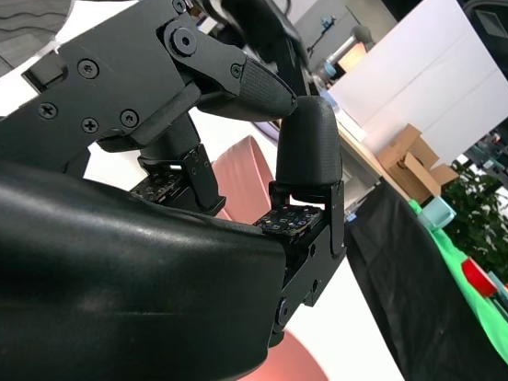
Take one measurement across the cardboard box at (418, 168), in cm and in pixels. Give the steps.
Actual size ≈ 40.4 cm
Edge pixels: (393, 140), (440, 193)
Size in pixels = √((440 − 393)² + (193 − 140)²) = 71 px
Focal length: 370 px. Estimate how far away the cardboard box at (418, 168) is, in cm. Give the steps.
Depth = focal length × actual size / size in pixels = 370 × 40.4 / 71 = 210.5 cm
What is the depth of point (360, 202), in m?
1.180
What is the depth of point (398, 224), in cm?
103.9
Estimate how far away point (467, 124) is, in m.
2.251
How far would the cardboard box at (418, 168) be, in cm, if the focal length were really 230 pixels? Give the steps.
Depth = focal length × actual size / size in pixels = 230 × 40.4 / 71 = 130.9 cm
